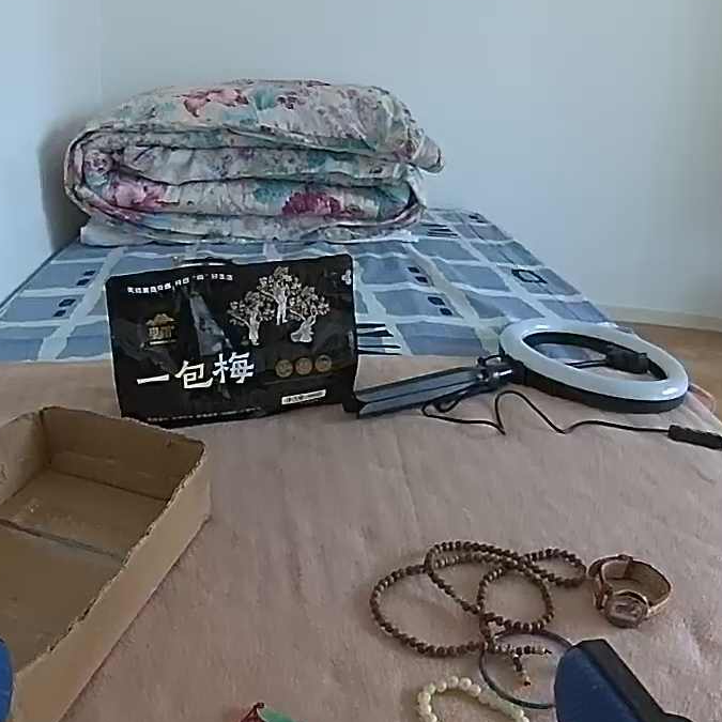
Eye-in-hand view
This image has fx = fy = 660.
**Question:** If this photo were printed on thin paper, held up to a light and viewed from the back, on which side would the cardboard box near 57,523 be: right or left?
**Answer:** right

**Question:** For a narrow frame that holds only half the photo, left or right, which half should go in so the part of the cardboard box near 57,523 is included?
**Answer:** left

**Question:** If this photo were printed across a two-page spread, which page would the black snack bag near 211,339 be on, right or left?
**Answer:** left

